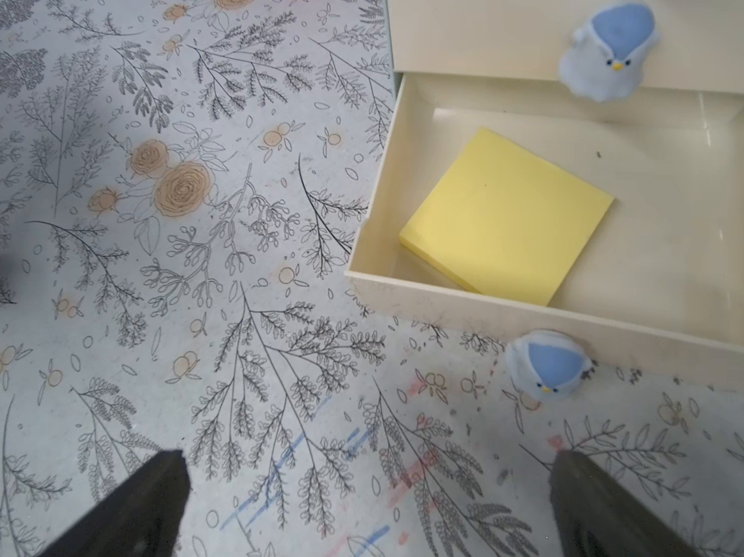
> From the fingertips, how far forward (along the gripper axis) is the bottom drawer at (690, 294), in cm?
Approx. 9.4 cm
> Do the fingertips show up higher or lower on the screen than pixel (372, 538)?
Higher
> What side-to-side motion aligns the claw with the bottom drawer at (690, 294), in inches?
Right 5.9 in
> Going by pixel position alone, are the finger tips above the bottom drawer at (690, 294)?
No
